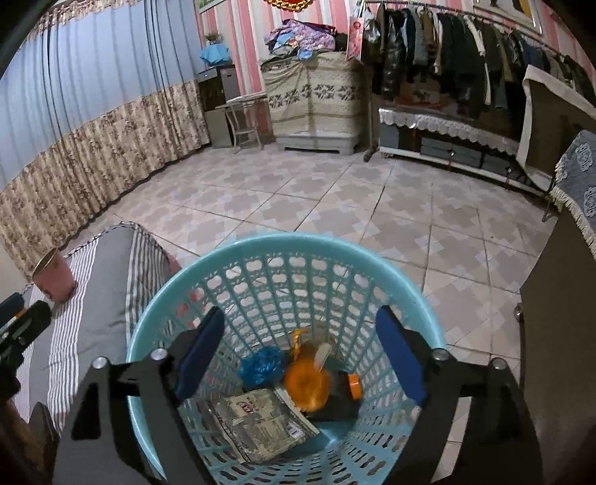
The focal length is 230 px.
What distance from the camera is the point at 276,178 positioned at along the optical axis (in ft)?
5.018

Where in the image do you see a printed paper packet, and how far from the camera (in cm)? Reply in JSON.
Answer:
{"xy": [261, 422], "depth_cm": 20.3}

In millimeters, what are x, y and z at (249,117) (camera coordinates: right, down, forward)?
(-564, -1417, 2237)

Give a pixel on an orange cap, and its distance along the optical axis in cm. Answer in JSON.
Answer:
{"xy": [354, 386], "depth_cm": 25.3}

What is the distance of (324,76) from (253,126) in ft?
3.641

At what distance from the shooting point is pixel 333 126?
1.628 meters

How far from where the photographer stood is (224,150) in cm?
234.1

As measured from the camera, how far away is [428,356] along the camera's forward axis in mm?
67

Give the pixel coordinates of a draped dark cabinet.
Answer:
[559,299]

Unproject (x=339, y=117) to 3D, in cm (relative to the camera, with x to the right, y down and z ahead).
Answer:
(30.6, -97.7, 155.4)

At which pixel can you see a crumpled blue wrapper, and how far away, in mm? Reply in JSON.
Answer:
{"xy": [263, 368], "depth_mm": 278}

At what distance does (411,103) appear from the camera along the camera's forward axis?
59.33 inches

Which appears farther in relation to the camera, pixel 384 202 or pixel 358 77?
pixel 358 77

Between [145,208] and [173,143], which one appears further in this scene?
[173,143]

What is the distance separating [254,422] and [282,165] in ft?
5.650

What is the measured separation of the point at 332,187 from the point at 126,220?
5.258 feet

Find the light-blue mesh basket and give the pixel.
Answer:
[283,239]

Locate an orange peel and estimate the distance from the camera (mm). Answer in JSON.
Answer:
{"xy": [307, 388], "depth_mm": 247}

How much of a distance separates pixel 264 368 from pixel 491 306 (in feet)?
2.698

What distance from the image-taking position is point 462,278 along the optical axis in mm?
723

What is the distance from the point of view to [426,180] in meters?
1.324

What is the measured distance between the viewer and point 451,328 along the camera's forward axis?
0.588 m

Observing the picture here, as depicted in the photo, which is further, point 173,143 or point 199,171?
point 173,143
